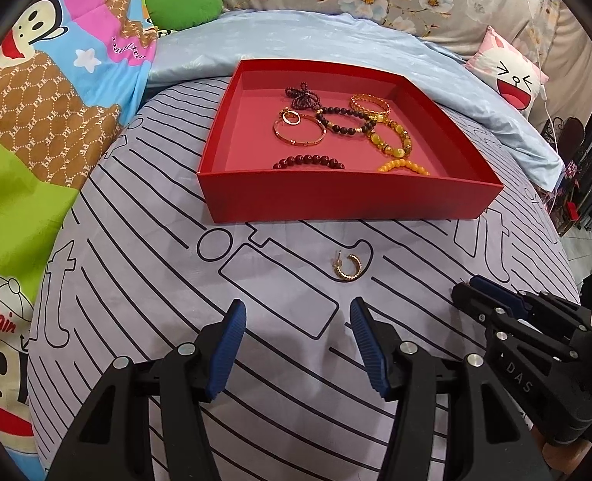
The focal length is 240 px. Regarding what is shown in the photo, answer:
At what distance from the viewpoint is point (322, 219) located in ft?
0.563

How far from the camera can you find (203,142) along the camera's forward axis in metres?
0.212

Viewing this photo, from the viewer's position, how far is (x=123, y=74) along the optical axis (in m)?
0.251

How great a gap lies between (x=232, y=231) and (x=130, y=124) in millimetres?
253

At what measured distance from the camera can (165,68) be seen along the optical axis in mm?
268

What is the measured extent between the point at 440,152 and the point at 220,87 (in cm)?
31.1

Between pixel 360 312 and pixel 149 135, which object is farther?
pixel 149 135

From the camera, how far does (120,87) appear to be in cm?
24.0

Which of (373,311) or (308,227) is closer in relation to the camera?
(373,311)

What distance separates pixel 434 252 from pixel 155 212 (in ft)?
0.731

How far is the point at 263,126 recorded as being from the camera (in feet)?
0.751

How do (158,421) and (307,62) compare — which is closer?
(158,421)

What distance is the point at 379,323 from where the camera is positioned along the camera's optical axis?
0.305 feet

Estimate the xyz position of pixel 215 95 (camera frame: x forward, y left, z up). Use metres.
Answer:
(0.272, 0.112, 0.201)

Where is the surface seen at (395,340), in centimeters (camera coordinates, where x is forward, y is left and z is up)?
(8.1, -3.9, -3.9)

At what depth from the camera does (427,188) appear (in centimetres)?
14.3

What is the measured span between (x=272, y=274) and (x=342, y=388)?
8.2cm

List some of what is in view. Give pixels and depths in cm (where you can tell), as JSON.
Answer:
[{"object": "cartoon monkey blanket", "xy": [45, 105]}, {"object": "light blue quilt", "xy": [335, 40], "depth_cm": 40.6}, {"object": "red box", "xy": [350, 200], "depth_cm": 15.1}]
